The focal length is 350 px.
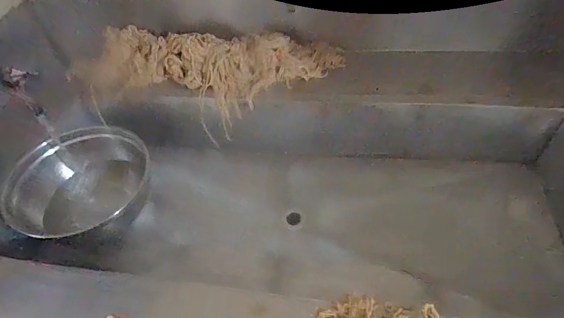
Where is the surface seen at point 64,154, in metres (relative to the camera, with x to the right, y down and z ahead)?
(-0.543, -0.011, 0.876)

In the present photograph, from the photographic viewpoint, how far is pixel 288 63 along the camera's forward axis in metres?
0.933

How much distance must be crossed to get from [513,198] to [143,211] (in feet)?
2.919

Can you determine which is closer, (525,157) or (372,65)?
(525,157)

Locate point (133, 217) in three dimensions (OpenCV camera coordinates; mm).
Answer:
(-375, 147, 883)

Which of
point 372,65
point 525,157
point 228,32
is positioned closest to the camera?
point 525,157

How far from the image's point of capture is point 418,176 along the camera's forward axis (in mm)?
887

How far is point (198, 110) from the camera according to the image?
3.141 feet

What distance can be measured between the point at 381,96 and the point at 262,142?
1.084ft

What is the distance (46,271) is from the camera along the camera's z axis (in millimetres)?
688

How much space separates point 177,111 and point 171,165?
0.488ft

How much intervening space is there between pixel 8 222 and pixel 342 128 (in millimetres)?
816

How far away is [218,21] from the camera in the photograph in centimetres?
107.8

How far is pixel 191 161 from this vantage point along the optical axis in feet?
3.127

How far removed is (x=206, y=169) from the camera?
3.127 feet

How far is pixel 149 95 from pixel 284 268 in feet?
1.945

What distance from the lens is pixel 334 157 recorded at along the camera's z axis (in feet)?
2.959

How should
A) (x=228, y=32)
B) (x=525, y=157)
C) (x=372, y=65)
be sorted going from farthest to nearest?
(x=228, y=32)
(x=372, y=65)
(x=525, y=157)

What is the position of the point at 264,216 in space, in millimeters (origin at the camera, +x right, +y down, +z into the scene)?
(-47, 150, 917)

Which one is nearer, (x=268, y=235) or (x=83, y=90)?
(x=268, y=235)

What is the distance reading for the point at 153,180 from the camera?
927 millimetres

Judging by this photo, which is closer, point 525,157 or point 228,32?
point 525,157

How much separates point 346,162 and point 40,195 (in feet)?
2.481
